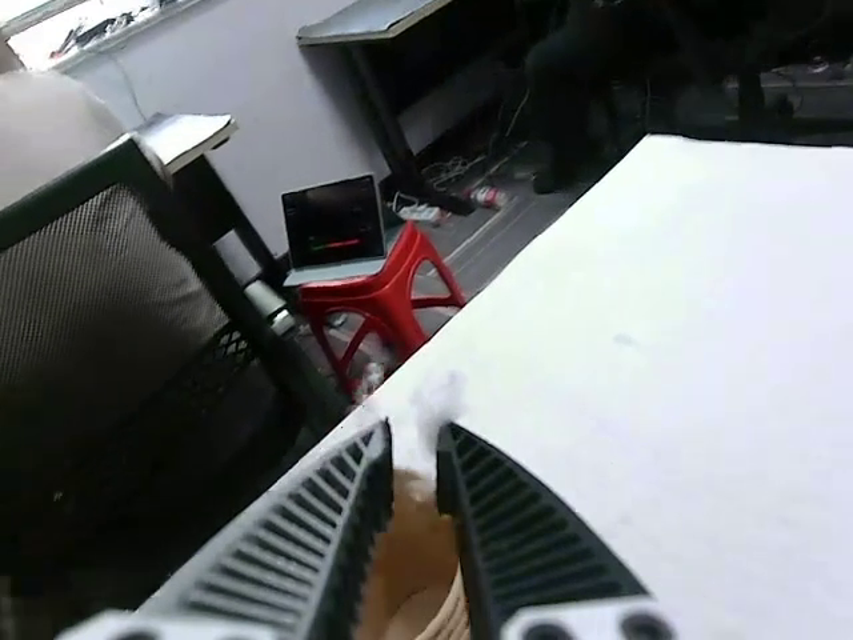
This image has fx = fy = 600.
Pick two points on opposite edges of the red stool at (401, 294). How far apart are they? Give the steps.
Actual size ≈ 37.3 cm
Opposite edges: (320, 344), (446, 267)
Size in the image = sqrt((446 - 320)^2 + (344 - 267)^2) = 148 px
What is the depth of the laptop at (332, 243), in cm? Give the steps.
Actual size ≈ 20.8 cm
Opposite edges: (324, 185), (337, 279)
Size in the image = sqrt((337 - 324)^2 + (279 - 185)^2) = 95 px
Distance = focal length * actual size / size in the image = 600 * 20.8 / 95 = 131.4 cm
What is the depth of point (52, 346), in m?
0.61
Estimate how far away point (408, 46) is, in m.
2.19
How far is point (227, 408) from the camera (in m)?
0.82
